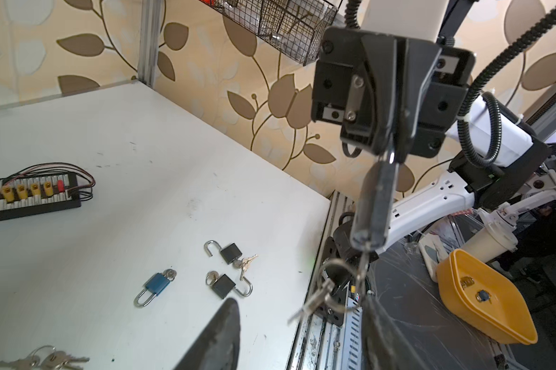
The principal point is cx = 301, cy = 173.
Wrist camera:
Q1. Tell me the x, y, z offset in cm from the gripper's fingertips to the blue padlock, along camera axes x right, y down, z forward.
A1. (-22.5, 10.6, 28.2)

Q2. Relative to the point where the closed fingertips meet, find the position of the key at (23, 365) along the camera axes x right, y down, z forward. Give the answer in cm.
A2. (-31.2, 14.8, 17.1)

